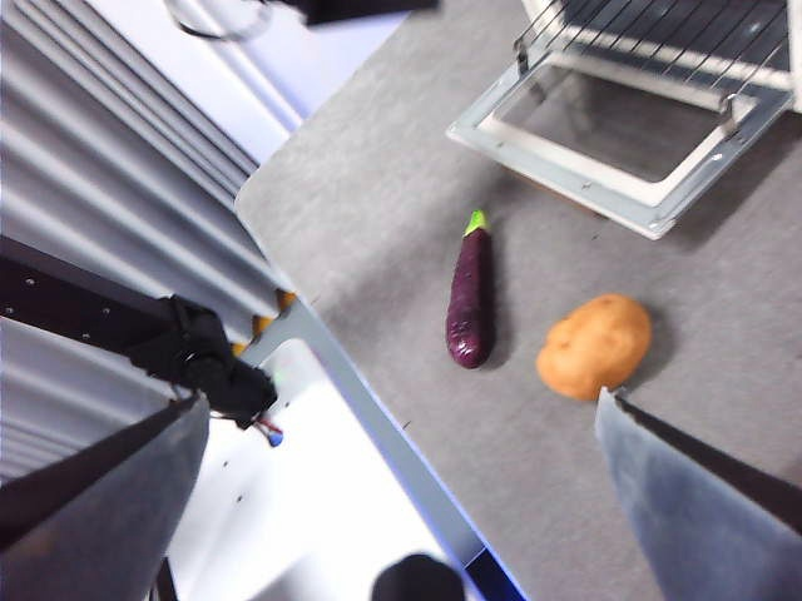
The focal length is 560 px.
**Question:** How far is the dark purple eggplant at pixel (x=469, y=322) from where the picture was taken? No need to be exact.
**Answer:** ~50 cm

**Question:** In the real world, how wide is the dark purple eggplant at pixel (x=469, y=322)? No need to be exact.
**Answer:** ~4 cm

